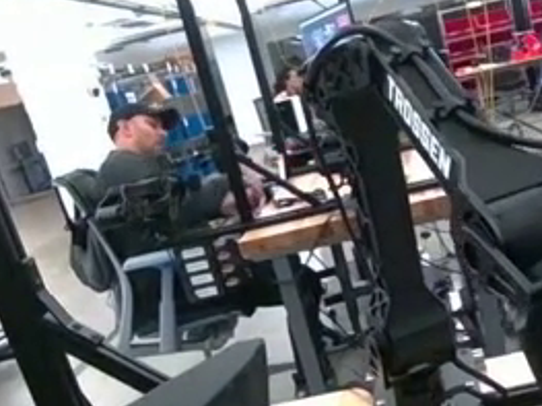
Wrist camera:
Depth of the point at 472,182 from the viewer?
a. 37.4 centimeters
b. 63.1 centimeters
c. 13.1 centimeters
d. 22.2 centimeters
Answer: a
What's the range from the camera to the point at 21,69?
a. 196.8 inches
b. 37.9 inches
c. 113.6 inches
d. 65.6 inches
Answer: a
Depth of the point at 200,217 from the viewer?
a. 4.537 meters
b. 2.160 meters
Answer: b
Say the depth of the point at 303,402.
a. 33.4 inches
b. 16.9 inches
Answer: a
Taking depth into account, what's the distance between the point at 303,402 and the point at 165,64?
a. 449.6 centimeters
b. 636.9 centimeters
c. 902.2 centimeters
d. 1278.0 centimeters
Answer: a
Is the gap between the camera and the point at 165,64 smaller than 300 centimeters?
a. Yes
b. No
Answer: b
